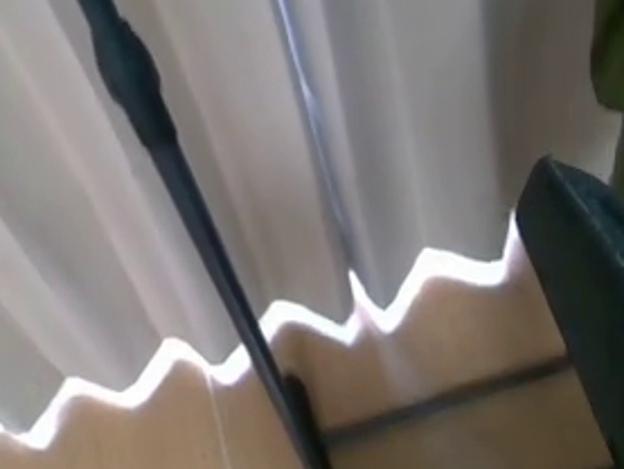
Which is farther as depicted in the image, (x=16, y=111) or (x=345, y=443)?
(x=345, y=443)

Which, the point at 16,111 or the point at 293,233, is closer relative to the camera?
the point at 16,111

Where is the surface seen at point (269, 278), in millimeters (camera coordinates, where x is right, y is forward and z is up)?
(-63, 1017, -59)

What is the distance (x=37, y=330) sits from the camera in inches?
37.40

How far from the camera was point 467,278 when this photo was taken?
114.5 centimetres

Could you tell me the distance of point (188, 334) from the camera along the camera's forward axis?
1053 mm

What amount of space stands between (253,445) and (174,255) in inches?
12.66

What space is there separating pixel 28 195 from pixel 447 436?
2.087 ft

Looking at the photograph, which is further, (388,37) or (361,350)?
(361,350)

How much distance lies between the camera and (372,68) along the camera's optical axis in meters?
0.751

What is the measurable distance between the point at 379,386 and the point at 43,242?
0.522 metres

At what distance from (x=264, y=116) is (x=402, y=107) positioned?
0.158 m

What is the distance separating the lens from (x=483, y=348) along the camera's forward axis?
1.082 metres

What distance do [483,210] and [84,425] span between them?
2.213 feet

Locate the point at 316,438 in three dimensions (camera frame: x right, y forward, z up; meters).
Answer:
(0.002, 1.034, -0.283)

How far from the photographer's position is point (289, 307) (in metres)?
1.088

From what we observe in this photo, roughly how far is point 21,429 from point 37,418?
0.100ft

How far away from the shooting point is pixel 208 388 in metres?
1.104

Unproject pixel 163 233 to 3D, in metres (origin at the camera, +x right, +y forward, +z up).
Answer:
(-0.179, 0.855, 0.003)

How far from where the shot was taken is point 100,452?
1075 mm

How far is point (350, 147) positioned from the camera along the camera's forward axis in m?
0.818
